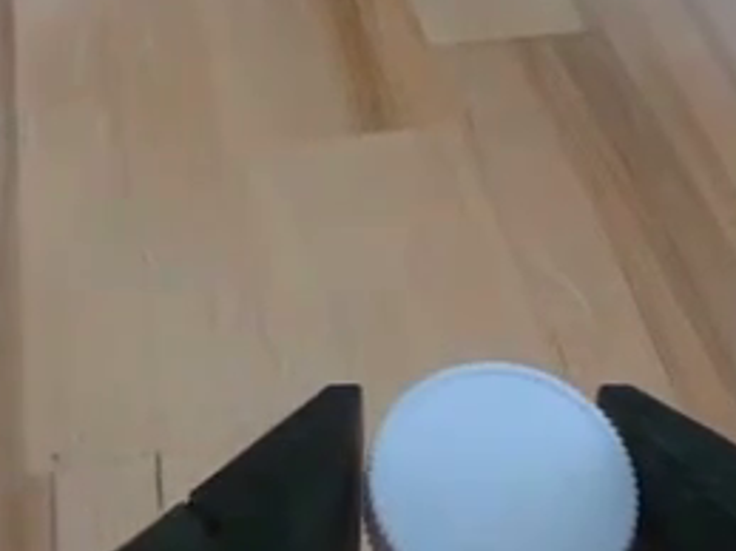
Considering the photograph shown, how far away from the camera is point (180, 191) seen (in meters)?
0.19

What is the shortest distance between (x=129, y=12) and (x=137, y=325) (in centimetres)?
8.7

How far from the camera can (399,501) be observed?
87 millimetres

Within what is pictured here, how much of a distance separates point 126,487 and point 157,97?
0.09m

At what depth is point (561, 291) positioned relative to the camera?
179 millimetres

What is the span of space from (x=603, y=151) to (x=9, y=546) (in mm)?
139

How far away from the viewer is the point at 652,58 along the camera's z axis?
0.723ft

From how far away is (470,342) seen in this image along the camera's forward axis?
17.0cm

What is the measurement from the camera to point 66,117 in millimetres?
195

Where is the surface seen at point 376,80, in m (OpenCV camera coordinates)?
(0.002, -0.044, 0.209)

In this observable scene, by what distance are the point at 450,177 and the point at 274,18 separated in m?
0.06

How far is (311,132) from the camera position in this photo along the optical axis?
198mm

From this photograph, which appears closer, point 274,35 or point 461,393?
point 461,393

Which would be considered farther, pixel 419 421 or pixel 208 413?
pixel 208 413

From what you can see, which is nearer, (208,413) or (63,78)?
(208,413)

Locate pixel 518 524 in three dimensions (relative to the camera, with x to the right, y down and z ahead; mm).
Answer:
(14, 23, 85)

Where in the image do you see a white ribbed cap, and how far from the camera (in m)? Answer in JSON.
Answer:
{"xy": [493, 489], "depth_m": 0.087}

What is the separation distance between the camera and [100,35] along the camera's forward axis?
21.1 cm
